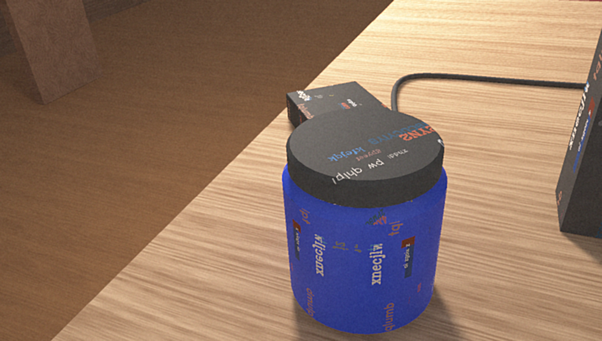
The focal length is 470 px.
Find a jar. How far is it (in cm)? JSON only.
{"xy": [363, 217], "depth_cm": 20.9}
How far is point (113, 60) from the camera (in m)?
3.253
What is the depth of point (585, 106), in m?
0.298
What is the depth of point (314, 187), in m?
0.213
